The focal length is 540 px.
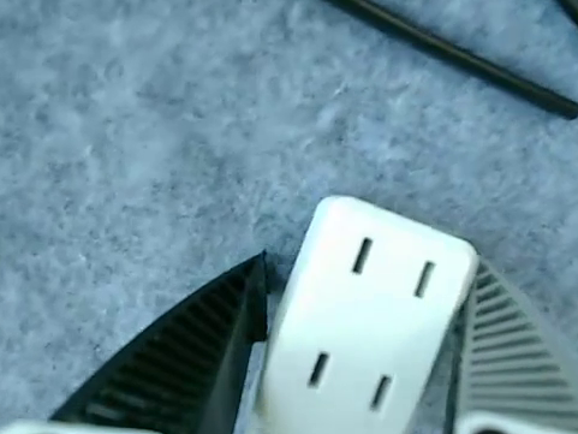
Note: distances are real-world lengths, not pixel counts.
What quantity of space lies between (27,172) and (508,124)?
99mm

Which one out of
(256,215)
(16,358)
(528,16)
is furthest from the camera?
(16,358)

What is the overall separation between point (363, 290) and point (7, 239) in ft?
0.261

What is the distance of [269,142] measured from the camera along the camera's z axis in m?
0.110

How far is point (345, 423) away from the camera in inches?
4.50

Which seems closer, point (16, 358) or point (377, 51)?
point (377, 51)

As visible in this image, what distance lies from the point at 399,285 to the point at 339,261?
13 mm

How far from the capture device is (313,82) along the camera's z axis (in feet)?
0.340

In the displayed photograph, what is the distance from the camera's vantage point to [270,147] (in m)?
0.110

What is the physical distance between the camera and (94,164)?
114 millimetres

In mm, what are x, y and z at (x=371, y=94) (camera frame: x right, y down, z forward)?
(16, -24, 104)

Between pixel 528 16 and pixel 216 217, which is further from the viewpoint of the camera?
pixel 216 217

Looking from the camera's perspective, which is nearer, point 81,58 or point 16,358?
point 81,58

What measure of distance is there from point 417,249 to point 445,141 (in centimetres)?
2.2

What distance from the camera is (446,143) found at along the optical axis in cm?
10.8

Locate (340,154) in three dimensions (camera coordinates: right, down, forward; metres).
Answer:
(0.011, -0.013, 0.110)

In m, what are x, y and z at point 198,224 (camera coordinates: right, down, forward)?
(-0.020, 0.002, 0.119)

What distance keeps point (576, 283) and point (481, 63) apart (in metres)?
0.056

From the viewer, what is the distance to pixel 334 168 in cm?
11.2

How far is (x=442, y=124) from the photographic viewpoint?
0.348 ft

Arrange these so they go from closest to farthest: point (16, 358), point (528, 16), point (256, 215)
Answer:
point (528, 16), point (256, 215), point (16, 358)

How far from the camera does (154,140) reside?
111 mm

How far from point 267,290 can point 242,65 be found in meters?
0.051
